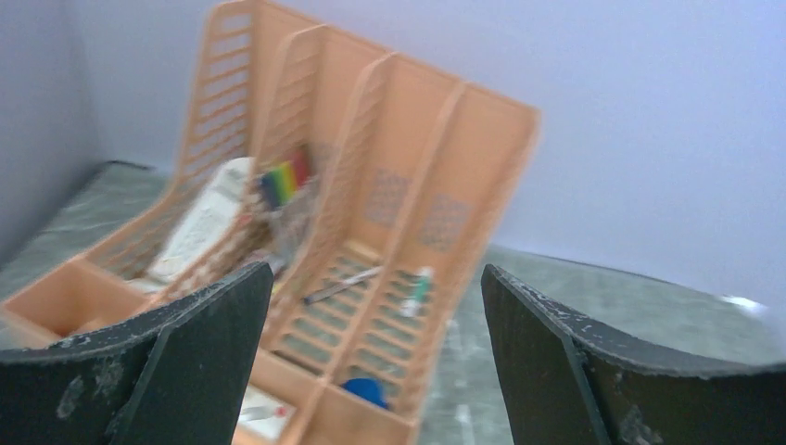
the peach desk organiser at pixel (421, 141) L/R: right
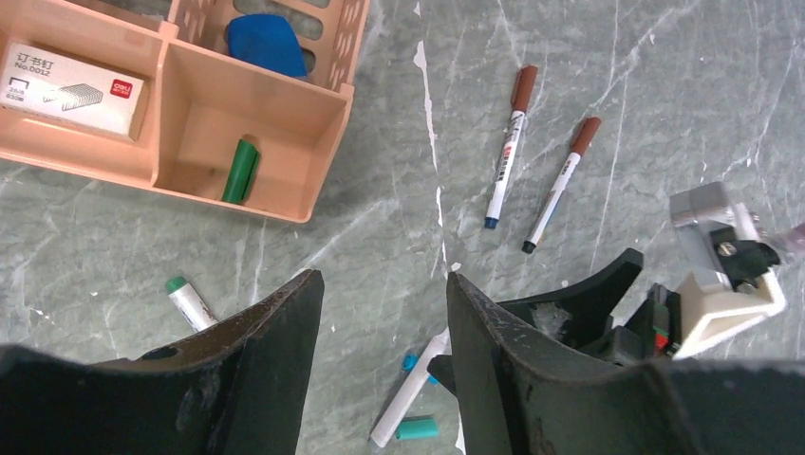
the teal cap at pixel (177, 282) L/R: left
